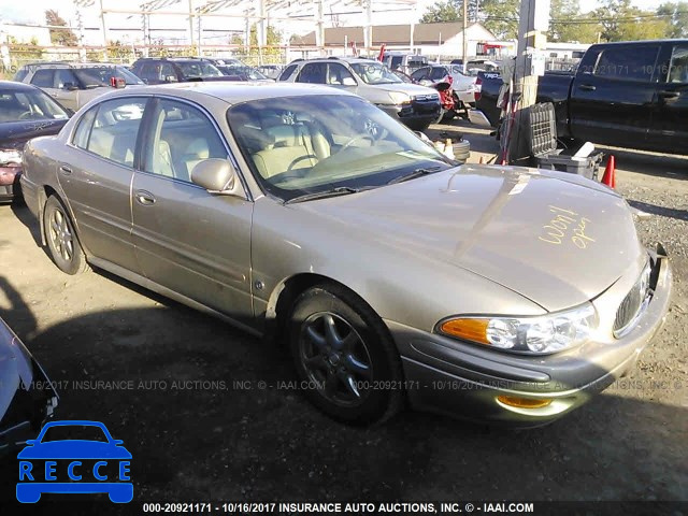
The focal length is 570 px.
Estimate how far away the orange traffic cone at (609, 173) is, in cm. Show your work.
Endpoints: (610, 154), (609, 187)
Actual size ≈ 34.8 cm
Size in the image = √((610 − 609)² + (187 − 154)²) = 33 px
Distance from the camera = focal length × actual size ÷ size in the image = 570 × 34.8 ÷ 33 = 601.1 cm
